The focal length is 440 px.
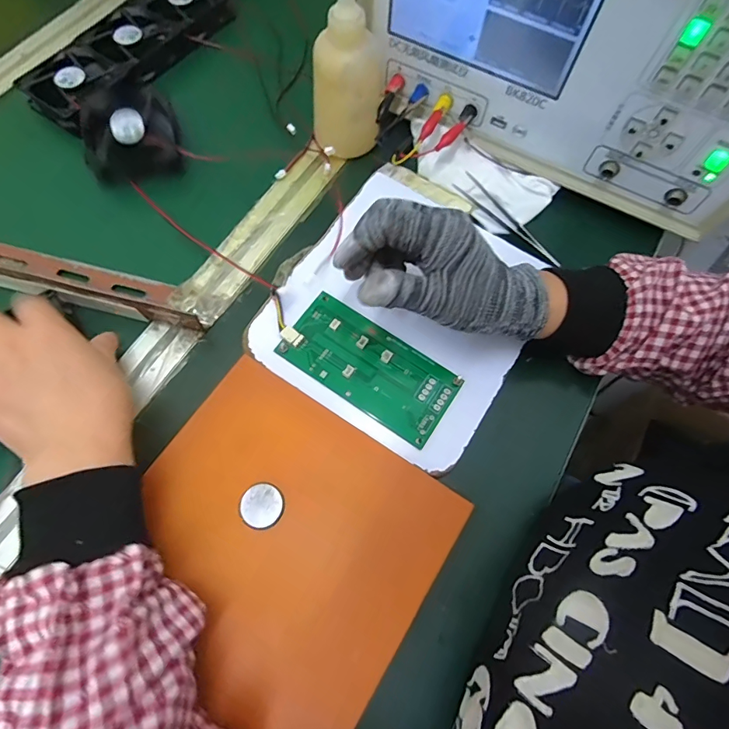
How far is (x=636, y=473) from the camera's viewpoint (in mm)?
288

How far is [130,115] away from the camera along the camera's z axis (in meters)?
0.413

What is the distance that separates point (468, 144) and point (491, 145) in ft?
0.095

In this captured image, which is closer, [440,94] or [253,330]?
[253,330]

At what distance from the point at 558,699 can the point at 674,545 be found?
9.5cm

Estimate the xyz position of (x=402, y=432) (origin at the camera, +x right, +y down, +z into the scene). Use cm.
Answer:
(2.8, 5.0, 32.5)

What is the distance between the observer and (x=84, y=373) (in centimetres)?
26.7

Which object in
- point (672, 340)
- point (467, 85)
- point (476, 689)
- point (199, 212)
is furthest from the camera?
point (199, 212)

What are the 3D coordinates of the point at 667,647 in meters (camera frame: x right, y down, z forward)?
(0.138, 0.129, 0.201)

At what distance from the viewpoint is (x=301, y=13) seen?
1.736 feet

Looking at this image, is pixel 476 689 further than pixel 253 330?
No

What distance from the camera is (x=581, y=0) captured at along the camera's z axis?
0.299 metres

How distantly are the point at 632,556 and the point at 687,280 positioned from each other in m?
0.218

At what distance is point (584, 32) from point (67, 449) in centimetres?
43.4

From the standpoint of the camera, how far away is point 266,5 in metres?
0.517

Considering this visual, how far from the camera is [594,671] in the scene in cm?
21.0

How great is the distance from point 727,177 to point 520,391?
0.744ft

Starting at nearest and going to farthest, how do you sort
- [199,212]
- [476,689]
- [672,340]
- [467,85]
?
[476,689] → [672,340] → [467,85] → [199,212]

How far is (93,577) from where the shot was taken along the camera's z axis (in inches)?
8.67

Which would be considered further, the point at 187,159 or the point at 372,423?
the point at 187,159

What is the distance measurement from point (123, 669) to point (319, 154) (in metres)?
0.424

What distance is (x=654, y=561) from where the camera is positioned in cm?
22.4

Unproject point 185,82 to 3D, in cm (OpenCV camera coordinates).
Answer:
(-19.1, -30.0, 47.2)
